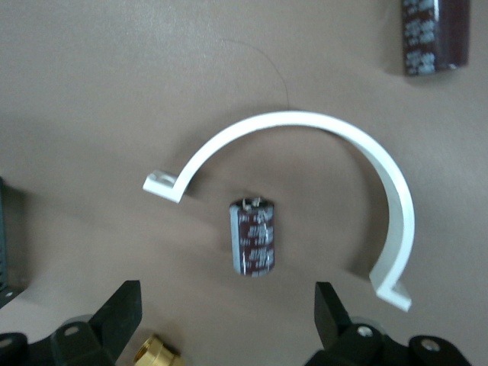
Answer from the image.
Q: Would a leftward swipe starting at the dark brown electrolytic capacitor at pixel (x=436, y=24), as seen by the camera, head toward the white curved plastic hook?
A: yes
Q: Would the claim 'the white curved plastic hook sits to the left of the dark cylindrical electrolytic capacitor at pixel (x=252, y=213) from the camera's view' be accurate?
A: yes
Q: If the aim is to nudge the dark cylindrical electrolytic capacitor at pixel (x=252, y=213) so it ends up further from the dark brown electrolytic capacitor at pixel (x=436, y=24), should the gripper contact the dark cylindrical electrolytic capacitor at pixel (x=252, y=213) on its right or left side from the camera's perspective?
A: right
